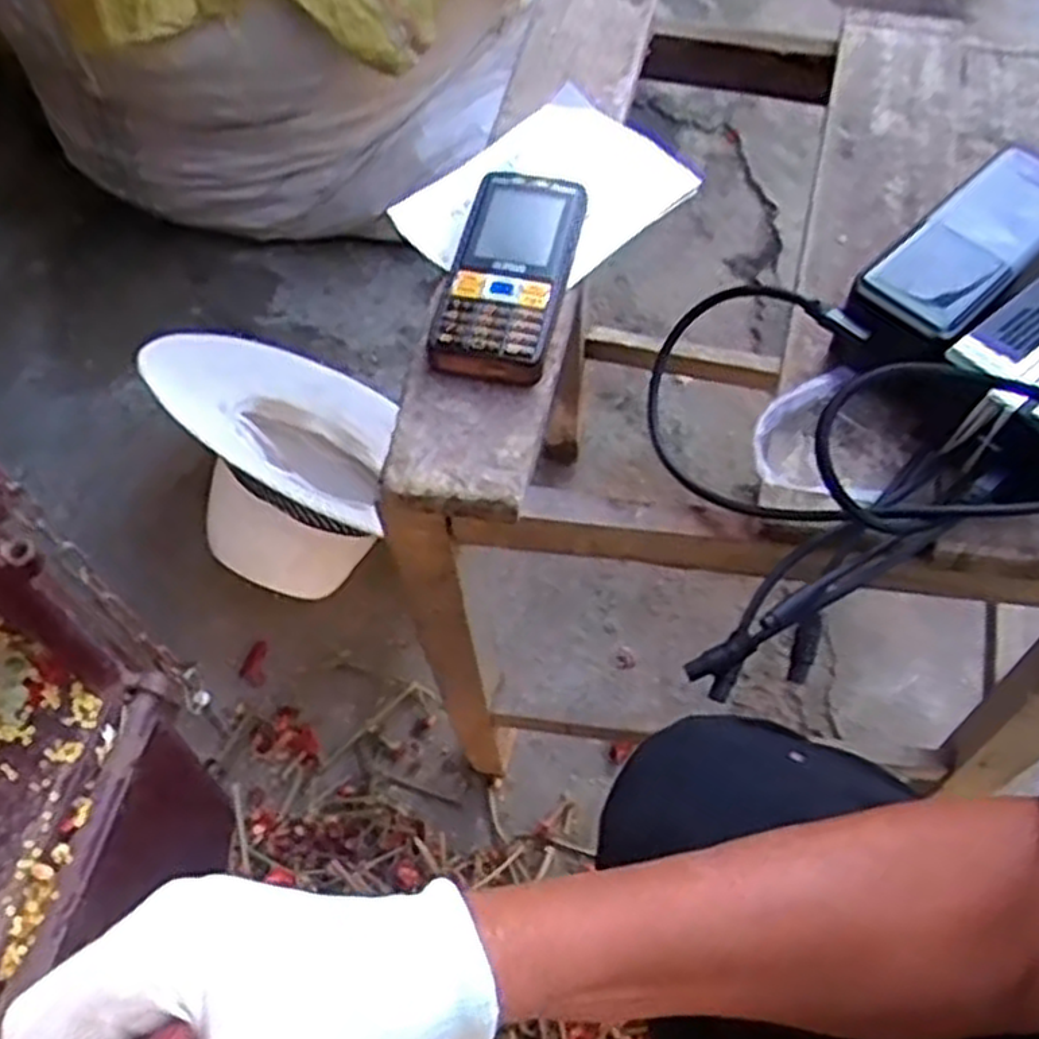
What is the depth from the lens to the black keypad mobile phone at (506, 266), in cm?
49.4
